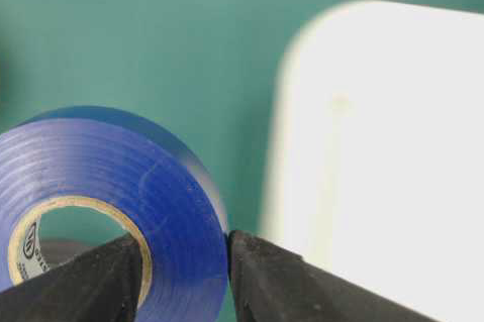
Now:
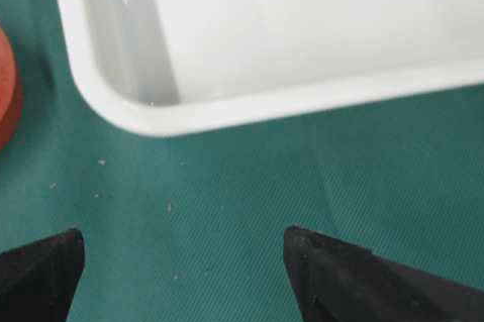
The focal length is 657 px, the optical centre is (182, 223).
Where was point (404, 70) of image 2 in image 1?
out of view
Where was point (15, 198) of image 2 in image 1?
out of view
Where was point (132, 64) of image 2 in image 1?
out of view
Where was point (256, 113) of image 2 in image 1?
out of view
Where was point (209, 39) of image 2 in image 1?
out of view
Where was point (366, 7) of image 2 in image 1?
out of view
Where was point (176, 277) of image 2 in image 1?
out of view
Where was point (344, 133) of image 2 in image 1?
out of view
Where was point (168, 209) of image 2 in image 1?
out of view
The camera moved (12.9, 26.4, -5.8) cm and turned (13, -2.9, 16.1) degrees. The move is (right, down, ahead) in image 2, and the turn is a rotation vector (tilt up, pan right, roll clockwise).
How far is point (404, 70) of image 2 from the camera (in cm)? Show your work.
Match in image 1: out of view, so can't triangulate
Depth by eye: about 24.4 cm
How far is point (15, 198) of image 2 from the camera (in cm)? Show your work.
Match in image 1: out of view, so can't triangulate
Depth by eye: about 26.2 cm
